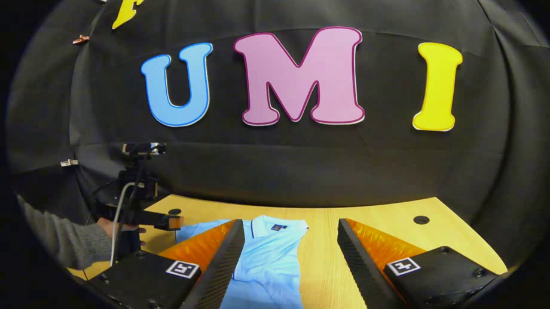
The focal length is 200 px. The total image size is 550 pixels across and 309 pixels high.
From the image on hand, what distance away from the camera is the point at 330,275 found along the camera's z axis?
1.044ft

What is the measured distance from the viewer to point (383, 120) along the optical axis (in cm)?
45.4

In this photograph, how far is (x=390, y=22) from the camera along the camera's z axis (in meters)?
0.329

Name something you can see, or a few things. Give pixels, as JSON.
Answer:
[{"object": "grey sleeve", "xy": [65, 243]}]

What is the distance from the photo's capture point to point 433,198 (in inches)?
19.65

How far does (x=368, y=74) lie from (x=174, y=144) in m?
0.665

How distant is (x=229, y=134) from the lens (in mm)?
564

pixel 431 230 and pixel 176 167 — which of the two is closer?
pixel 431 230

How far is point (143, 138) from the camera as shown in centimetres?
63.2

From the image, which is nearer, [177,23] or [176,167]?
[177,23]

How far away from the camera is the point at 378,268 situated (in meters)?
0.072

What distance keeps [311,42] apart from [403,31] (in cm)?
27.5

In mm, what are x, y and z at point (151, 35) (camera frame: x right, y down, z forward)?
(-479, -482, 463)

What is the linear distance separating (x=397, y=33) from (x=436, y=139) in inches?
15.00

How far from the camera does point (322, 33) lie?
38.9cm

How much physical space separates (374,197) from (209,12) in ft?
2.912

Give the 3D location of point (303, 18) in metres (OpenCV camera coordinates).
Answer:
(0.070, -0.411, 0.386)
